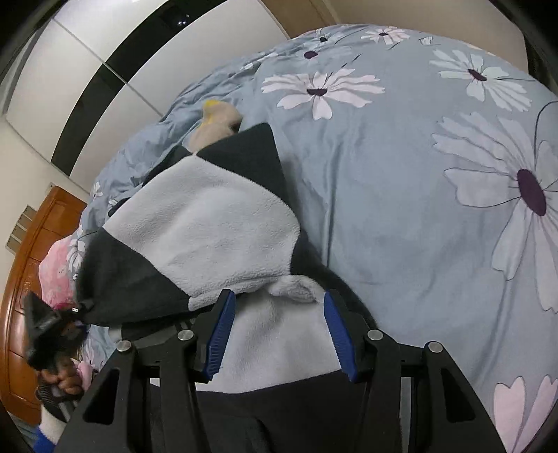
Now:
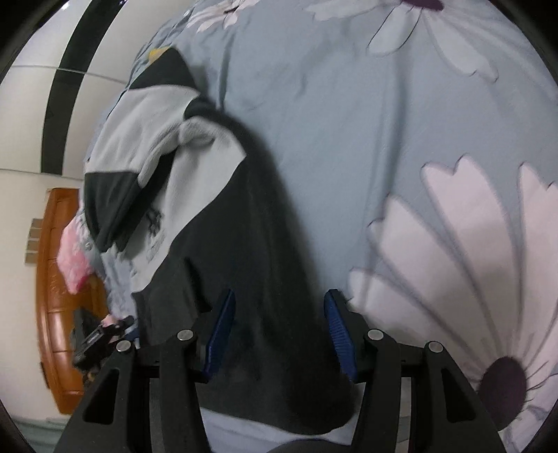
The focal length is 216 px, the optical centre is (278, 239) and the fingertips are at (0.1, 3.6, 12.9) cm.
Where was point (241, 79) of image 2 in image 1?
[356, 233]
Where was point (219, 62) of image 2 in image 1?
[321, 180]
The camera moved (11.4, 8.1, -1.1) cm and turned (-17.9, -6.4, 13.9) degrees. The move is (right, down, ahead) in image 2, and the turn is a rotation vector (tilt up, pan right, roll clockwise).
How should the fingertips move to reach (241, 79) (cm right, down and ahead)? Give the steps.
Match in image 1: (356, 233)
Lens distortion: too large to triangulate
Depth ≈ 16.8 cm
Right of the camera ≈ -3.7 cm
Down from the camera ≈ -15.8 cm
Offset = (right, down, depth) - fingertips = (-3.7, -15.8, 16.8) - (0.1, 3.6, 12.9) = (-3.8, -19.4, 3.9) cm
If I closed now, would that point be between the fingertips? no
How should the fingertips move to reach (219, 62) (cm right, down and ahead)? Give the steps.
Match in image 1: (321, 180)
Lens distortion: too large to triangulate
Depth ≈ 18.6 cm
Right of the camera ≈ -7.1 cm
Down from the camera ≈ -21.4 cm
Offset = (right, down, depth) - fingertips = (-7.1, -21.4, 18.6) - (0.1, 3.6, 12.9) = (-7.2, -25.0, 5.7) cm
If I closed now, would that point be between the fingertips? no
